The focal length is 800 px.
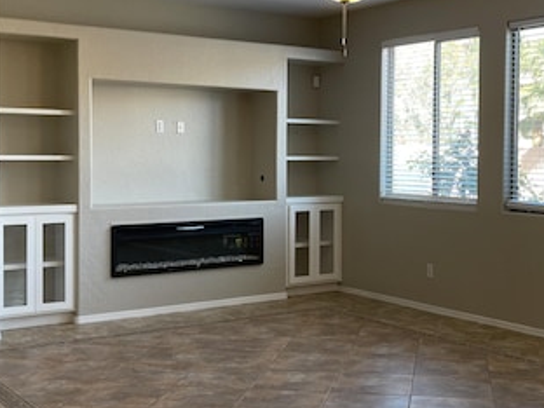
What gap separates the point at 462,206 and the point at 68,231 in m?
3.24

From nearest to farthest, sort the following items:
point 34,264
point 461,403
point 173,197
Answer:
point 461,403 < point 34,264 < point 173,197

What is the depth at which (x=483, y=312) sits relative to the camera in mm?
6522

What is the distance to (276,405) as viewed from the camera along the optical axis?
445cm

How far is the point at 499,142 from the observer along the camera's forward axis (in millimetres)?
6330

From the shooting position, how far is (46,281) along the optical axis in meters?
6.46

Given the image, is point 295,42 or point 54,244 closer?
point 54,244

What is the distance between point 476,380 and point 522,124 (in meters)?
2.29

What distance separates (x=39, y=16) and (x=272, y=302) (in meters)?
3.23

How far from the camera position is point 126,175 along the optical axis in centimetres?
726

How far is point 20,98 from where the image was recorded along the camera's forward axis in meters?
6.78

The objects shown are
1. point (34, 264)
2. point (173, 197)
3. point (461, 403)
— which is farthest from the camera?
point (173, 197)

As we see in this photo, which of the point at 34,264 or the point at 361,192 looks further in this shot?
the point at 361,192

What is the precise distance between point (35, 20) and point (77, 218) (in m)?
1.68

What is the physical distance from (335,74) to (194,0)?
162 centimetres

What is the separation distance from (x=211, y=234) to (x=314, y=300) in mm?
1185

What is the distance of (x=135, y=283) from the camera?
22.4 ft

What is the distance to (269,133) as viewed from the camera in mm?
7655

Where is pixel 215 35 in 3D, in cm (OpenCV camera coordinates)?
(-53, -160, 760)

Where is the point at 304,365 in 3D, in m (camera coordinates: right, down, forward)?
(0.21, 1.05, 5.28)

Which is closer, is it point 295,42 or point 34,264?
point 34,264

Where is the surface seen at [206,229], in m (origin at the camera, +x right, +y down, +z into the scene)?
(-0.57, 0.22, 7.15)

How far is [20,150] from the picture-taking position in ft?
22.4
